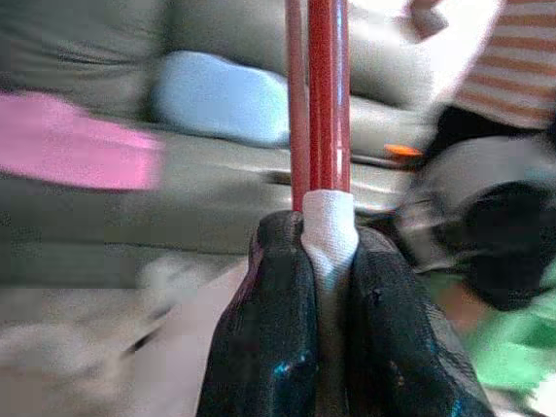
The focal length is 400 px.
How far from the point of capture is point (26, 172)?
2.825 feet

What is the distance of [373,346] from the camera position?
0.192ft

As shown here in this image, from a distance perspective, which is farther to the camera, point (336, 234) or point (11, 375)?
point (11, 375)

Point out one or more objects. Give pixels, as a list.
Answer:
- red hanger (317, 93)

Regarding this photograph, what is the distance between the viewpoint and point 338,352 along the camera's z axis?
0.072m

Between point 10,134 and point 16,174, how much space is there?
153mm

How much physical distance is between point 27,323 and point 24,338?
4.5 centimetres

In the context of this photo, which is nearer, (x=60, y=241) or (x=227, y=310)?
(x=227, y=310)

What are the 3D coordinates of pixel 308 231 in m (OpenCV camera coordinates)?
(0.006, 0.005, 0.081)

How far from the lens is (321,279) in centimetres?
7.5

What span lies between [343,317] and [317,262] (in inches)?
0.45

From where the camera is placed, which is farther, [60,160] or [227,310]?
[60,160]

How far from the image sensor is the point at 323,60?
0.093 metres

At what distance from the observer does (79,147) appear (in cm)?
98.8

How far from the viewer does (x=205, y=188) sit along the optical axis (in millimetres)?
1015

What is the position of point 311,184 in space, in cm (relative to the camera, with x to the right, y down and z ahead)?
(0.8, -0.6, 9.3)

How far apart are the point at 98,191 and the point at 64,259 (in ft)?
0.805

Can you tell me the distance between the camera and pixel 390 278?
67mm
